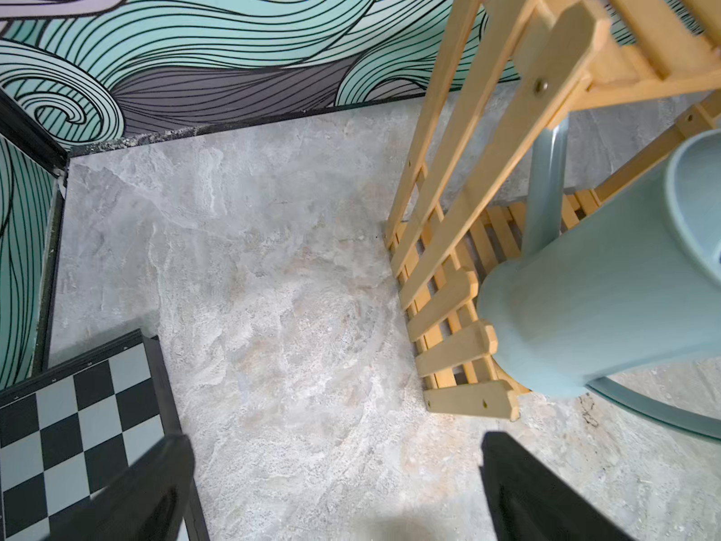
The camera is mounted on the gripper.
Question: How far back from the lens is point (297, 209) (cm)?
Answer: 40.6 centimetres

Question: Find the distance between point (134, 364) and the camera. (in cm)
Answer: 28.5 centimetres

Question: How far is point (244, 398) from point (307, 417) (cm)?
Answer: 7.1 centimetres

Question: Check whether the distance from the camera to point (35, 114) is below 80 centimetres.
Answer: yes

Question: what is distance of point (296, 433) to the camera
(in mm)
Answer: 312 millimetres

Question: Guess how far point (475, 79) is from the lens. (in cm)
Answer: 16.6 centimetres

